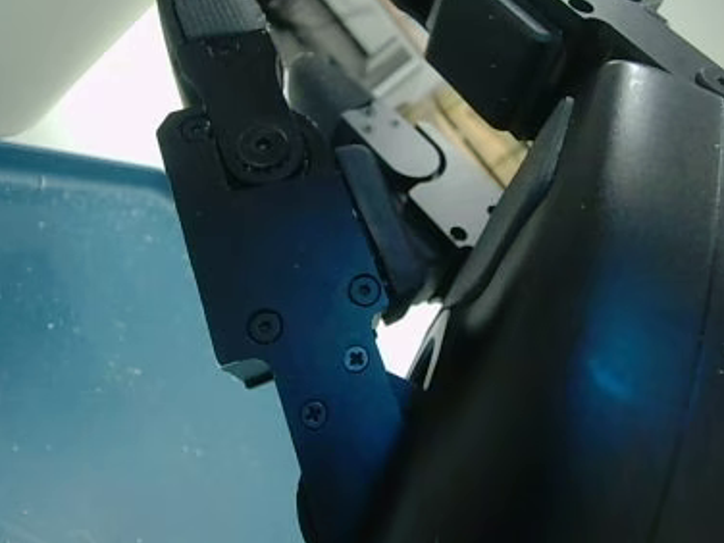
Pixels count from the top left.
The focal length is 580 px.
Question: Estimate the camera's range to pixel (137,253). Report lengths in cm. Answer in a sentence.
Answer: The distance between the lens and pixel (137,253) is 27.9 centimetres.

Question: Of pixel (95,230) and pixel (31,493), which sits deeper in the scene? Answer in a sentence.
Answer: Comparing pixel (31,493) and pixel (95,230), the more distant object is pixel (95,230).

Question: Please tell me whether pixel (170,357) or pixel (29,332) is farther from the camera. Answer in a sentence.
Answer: Given pixel (170,357) and pixel (29,332), the farther one from the lens is pixel (170,357).

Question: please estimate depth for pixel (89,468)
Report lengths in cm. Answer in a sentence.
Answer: The depth at pixel (89,468) is 20.7 centimetres.

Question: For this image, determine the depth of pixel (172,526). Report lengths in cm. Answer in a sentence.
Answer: The distance between the lens and pixel (172,526) is 22.0 centimetres.

